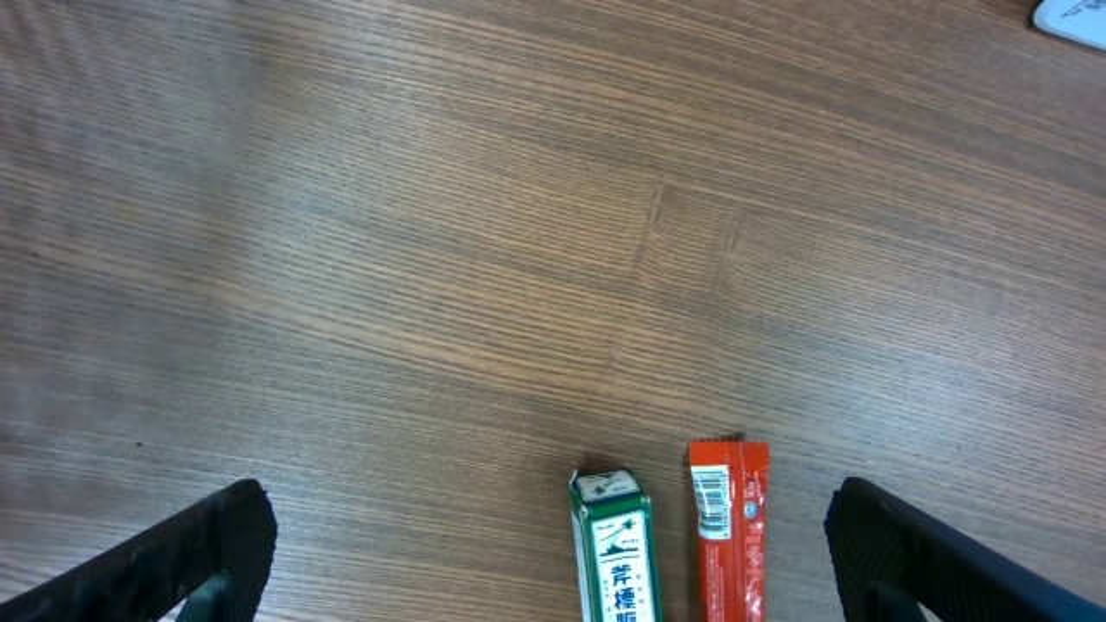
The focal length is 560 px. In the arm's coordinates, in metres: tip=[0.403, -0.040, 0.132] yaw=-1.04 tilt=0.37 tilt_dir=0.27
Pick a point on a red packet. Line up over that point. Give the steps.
Red packet: pixel (728, 460)
Spot straight below the gripper: (518, 359)
Gap right in the image ≈ 0.092 m
Gap up in the image ≈ -0.046 m
Image right, in the arm's axes = (cos(yaw), sin(yaw)) = (cos(-1.04), sin(-1.04)) = (0.506, -0.862)
Image up, in the arm's axes = (-sin(yaw), cos(yaw)) = (0.862, 0.506)
Move = gap right * image right + gap up * image up = 0.092 * (0.506, -0.862) + (-0.046) * (0.862, 0.506) = (0.007, -0.103) m
Target = tip + move = (0.403, -0.040) + (0.007, -0.103) = (0.410, -0.143) m
Distance to move = sqrt(0.007^2 + (-0.103)^2) = 0.103 m
Lined up before moving (within 0.02 m)? 0.103 >= 0.02, so no
